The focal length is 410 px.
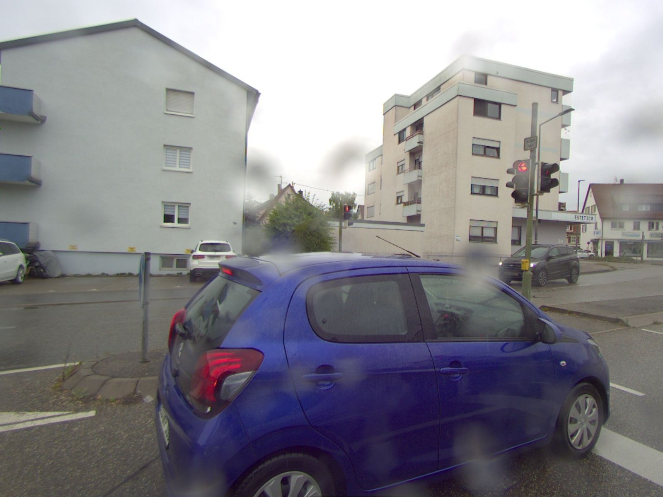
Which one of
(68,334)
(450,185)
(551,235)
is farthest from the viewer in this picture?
(551,235)

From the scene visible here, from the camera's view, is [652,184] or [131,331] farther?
[652,184]

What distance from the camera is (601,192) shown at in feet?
223

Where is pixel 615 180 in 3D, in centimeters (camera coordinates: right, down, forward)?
(5031, -1160, 6945)

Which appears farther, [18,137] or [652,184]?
[652,184]

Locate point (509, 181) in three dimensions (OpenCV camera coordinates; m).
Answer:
(3.49, -1.26, 7.78)

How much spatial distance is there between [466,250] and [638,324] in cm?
2188

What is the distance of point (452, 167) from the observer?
28.9 m

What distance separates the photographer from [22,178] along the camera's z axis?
57.3 feet

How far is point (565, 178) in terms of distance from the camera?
33.9 meters

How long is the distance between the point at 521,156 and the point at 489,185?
78.8 ft

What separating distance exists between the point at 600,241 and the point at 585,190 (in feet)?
35.9

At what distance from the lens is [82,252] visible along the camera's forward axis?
63.0ft

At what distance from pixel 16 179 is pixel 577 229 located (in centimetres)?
8283

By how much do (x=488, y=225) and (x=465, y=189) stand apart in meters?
3.31

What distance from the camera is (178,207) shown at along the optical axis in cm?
2049

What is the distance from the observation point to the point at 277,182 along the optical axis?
6911 cm

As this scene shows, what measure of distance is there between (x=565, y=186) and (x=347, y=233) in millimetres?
24260

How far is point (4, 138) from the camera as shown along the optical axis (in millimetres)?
18270

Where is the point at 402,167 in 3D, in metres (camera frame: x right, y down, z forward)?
(6.38, -6.91, 35.97)

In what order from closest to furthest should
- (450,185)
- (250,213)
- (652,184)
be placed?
(450,185)
(250,213)
(652,184)

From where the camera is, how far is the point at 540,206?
31.4 m

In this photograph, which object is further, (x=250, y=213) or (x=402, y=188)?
(x=250, y=213)
